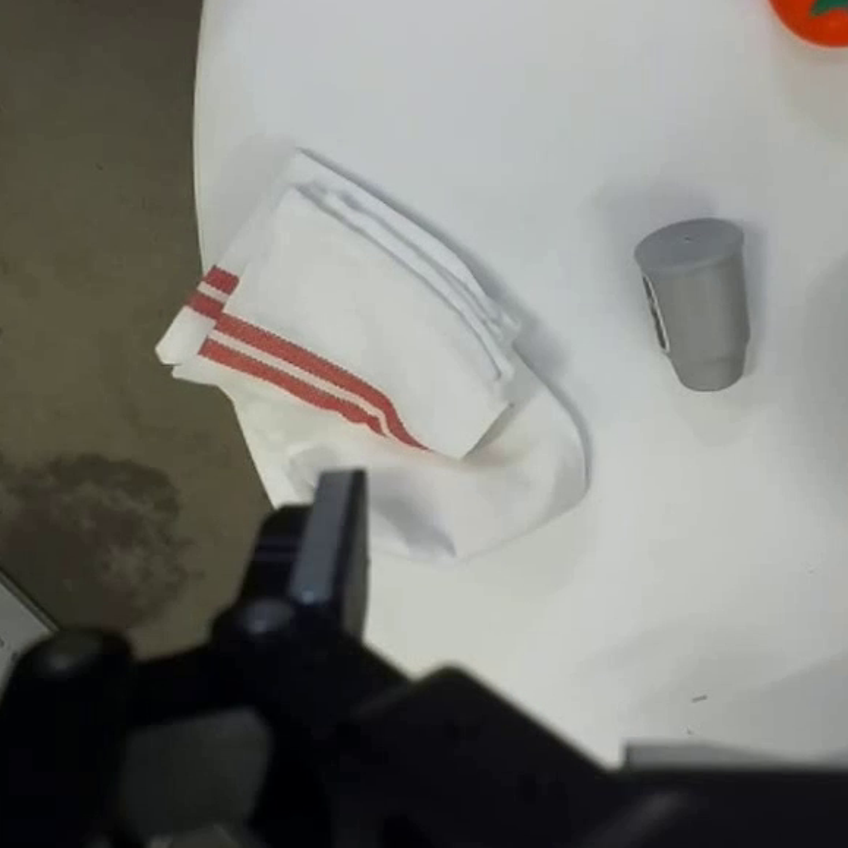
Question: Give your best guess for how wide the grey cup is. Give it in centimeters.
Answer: approx. 4.1 centimeters

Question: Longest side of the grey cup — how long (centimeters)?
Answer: approx. 7.6 centimeters

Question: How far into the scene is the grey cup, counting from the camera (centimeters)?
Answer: approx. 45.2 centimeters

